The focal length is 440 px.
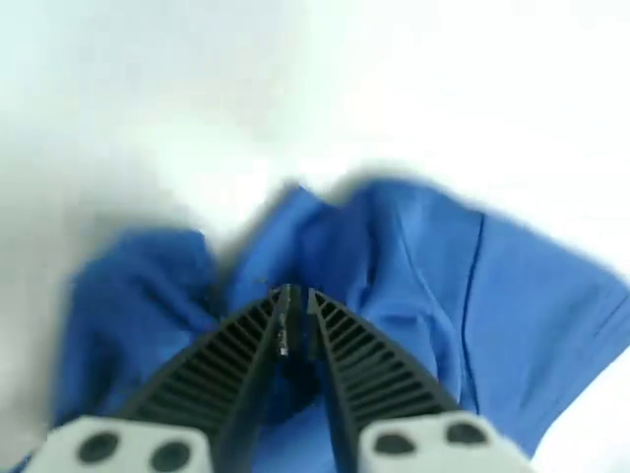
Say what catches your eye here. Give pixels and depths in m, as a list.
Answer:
- blue shirt (463, 287): 0.182 m

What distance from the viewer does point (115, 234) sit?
174 mm

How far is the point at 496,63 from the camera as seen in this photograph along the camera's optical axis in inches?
6.87

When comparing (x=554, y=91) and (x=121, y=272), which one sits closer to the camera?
(x=121, y=272)

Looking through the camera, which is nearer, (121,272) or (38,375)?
(121,272)

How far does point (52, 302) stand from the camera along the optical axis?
177 mm

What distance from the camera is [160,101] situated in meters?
0.164

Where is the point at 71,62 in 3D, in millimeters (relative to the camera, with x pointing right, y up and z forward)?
(-90, 62, 158)

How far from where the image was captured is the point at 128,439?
0.240ft

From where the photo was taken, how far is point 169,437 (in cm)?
7.4

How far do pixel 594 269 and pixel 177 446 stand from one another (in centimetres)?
19.1

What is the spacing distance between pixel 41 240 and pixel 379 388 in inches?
5.78

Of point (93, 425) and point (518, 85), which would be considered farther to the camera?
point (518, 85)

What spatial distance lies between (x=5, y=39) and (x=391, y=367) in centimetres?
16.9

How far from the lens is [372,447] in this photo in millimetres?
75

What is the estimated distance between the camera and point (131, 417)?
0.082 meters

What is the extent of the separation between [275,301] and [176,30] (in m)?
0.105

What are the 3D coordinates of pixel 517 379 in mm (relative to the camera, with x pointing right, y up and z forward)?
(85, -63, 197)
